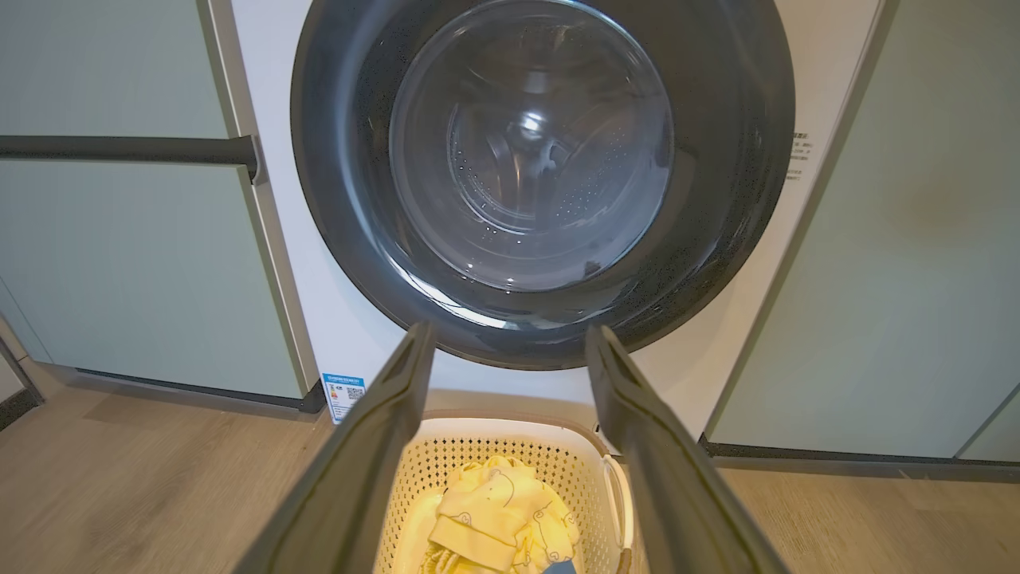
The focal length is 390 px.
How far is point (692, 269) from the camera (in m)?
0.412
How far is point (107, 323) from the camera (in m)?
0.605
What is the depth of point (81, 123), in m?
0.438
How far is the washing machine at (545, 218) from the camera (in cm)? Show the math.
True size: about 59.5 cm
Edge pixels: (278, 218), (799, 218)
Size in the image = 799 - 278 = 521 px
Depth = focal length * true size / size in the image = 390 * 59.5 / 521 = 44.5 cm
